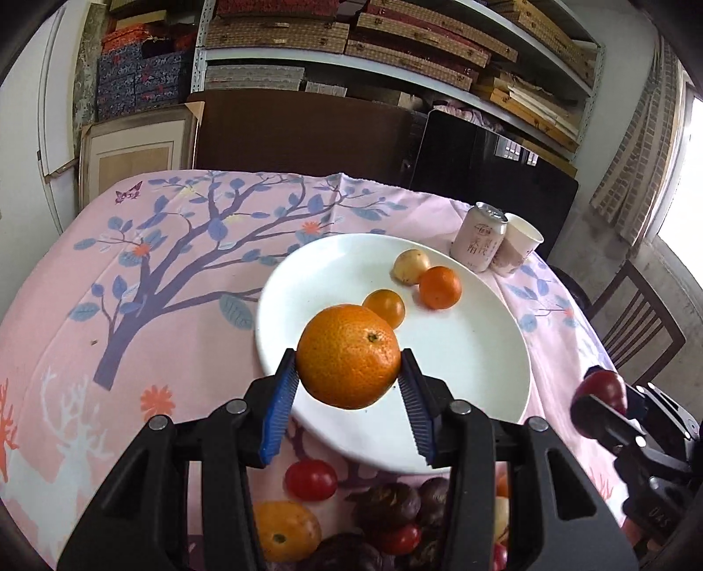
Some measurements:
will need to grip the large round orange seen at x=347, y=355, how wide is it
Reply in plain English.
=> For the large round orange seen at x=347, y=355, the width is 4.2 cm.
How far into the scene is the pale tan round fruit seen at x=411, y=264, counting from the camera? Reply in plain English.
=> The pale tan round fruit seen at x=411, y=264 lies at roughly 28.4 cm from the camera.
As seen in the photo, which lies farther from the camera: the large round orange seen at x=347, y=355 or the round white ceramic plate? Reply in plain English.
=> Between the large round orange seen at x=347, y=355 and the round white ceramic plate, the object deeper in the scene is the round white ceramic plate.
